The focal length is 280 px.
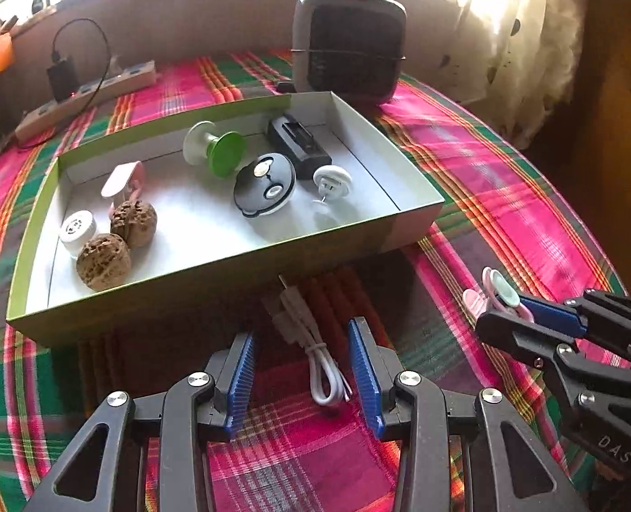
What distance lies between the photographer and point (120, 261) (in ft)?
0.38

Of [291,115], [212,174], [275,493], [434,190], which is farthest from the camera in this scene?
[291,115]

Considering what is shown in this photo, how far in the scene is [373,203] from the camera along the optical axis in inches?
7.24

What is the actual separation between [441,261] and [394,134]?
148mm

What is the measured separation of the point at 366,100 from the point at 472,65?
21.88 inches

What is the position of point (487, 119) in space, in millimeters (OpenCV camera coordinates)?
(495, -384, 619)

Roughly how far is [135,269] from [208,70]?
362mm

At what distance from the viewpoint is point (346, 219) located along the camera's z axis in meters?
0.17

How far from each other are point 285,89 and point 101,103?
27.2 cm

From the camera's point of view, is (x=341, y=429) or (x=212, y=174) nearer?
(x=341, y=429)

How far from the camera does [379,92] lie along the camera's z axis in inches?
10.25

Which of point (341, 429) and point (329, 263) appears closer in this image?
point (341, 429)

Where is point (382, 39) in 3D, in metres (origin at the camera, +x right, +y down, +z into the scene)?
(0.070, -0.216, 0.213)

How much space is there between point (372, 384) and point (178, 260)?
0.389 ft

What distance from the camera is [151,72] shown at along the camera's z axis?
0.29 metres

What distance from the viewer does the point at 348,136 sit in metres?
0.21

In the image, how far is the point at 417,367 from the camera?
125 millimetres

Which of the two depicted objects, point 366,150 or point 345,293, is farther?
point 366,150

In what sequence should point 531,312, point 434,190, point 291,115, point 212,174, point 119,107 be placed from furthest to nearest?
point 119,107 → point 291,115 → point 212,174 → point 434,190 → point 531,312

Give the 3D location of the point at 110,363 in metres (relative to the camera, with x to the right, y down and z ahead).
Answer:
(-0.101, 0.054, 0.104)

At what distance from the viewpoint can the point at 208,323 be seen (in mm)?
126

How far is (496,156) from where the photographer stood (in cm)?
27.1

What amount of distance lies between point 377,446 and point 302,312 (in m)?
0.07
